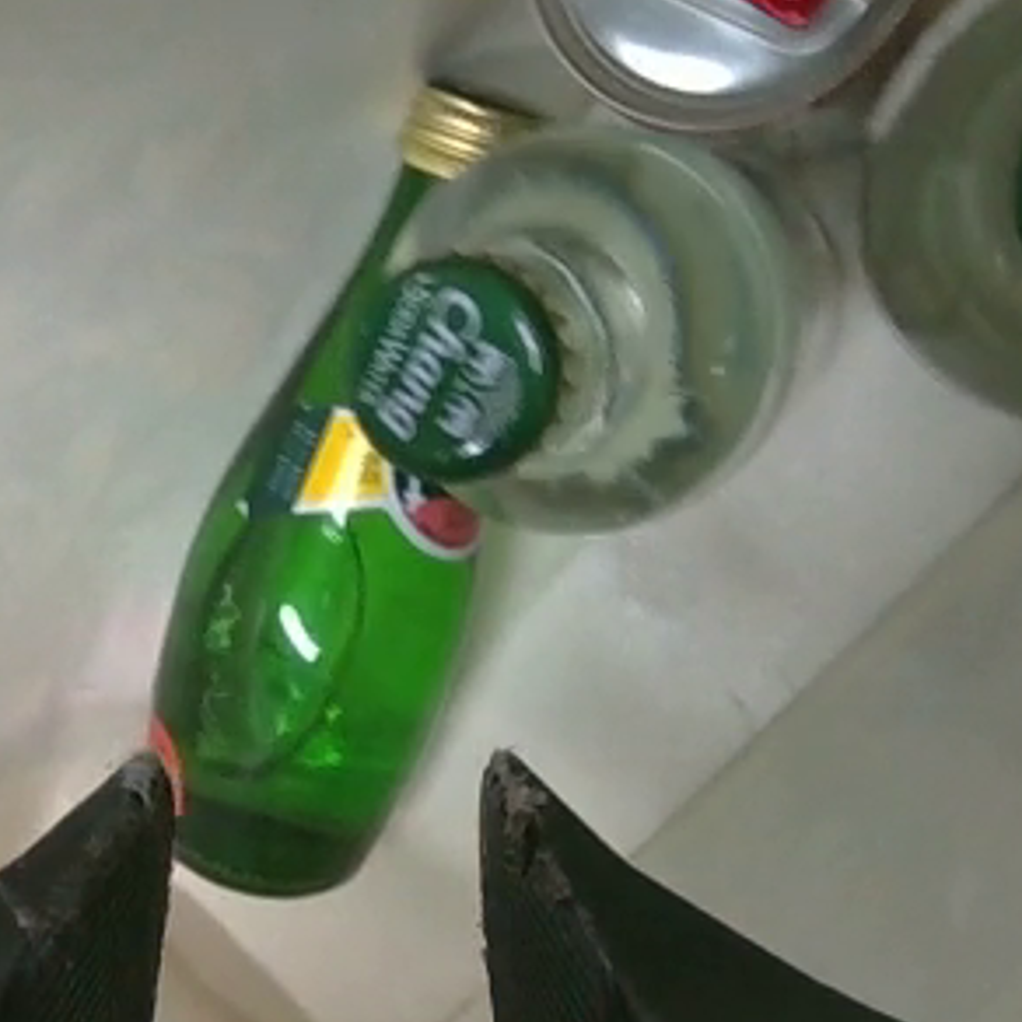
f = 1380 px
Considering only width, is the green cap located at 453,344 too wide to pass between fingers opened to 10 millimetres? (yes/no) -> Yes
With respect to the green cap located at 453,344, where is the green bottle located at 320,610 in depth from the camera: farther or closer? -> Farther
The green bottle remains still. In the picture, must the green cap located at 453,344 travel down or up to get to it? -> Down
